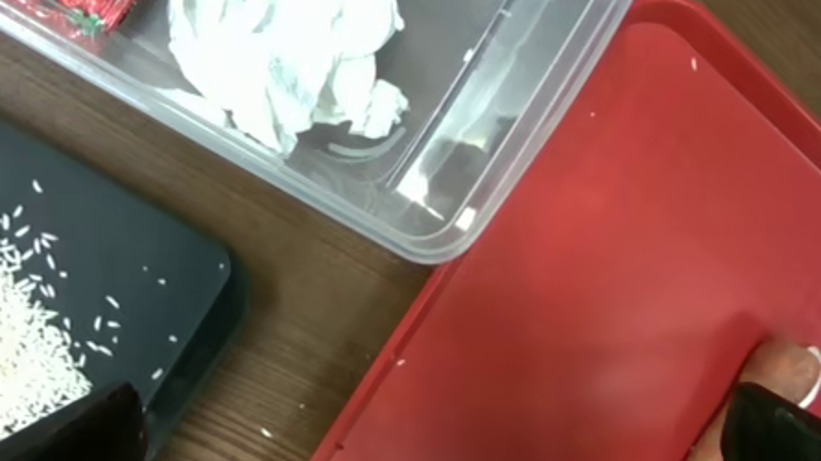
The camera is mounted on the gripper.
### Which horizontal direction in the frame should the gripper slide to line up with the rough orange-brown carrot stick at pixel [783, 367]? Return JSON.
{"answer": "right"}

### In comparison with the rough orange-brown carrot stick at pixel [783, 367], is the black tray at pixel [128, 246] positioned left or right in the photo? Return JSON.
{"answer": "left"}

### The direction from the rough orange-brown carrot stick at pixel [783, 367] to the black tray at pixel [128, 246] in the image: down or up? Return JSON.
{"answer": "up"}

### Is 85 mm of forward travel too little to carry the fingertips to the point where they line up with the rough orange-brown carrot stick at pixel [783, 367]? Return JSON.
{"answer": true}

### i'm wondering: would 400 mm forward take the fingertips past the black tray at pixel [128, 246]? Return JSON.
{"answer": true}

